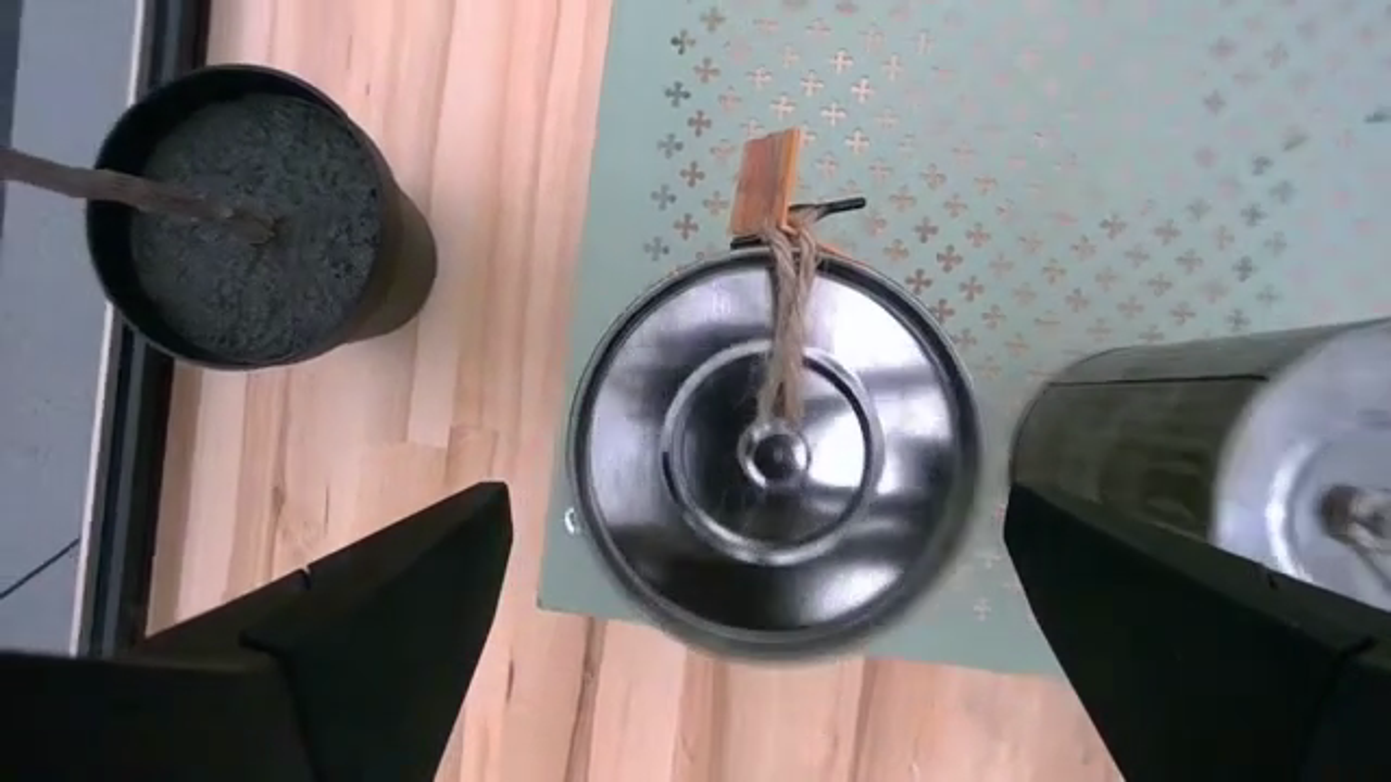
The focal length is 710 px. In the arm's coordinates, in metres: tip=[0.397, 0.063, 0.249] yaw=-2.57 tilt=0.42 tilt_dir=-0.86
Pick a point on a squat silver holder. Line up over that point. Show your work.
Squat silver holder: pixel (770, 448)
Spot straight below the gripper: (763, 509)
Error right in the image ≈ 0.002 m
Error up in the image ≈ 0.011 m
Image right, in the arm's axes = (cos(yaw), sin(yaw)) = (cos(-2.57), sin(-2.57)) = (-0.841, -0.541)
Image up, in the arm's axes = (-sin(yaw), cos(yaw)) = (0.541, -0.841)
Move = error right · image right + error up · image up = 0.002 · (-0.841, -0.541) + 0.011 · (0.541, -0.841) = (0.004, -0.010) m
Goal = tip + move = (0.397, 0.063) + (0.004, -0.010) = (0.401, 0.053) m
Length of the move = √(0.004² + (-0.010)²) = 0.011 m
Lined up before the move (within 0.02 m)? 0.011 < 0.02, so yes
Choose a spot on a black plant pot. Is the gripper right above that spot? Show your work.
Black plant pot: pixel (257, 211)
Spot straight below the gripper: (763, 509)
Error right in the image ≈ -0.197 m
Error up in the image ≈ 0.105 m
Image right, in the arm's axes = (cos(yaw), sin(yaw)) = (cos(-2.57), sin(-2.57)) = (-0.841, -0.541)
Image up, in the arm's axes = (-sin(yaw), cos(yaw)) = (0.541, -0.841)
Move = error right · image right + error up · image up = -0.197 · (-0.841, -0.541) + 0.105 · (0.541, -0.841) = (0.222, 0.018) m
Goal = tip + move = (0.397, 0.063) + (0.222, 0.018) = (0.619, 0.081) m
Length of the move = √(0.222² + 0.018²) = 0.223 m
Lined up (within 0.02 m)? 0.223 ≥ 0.02, so no
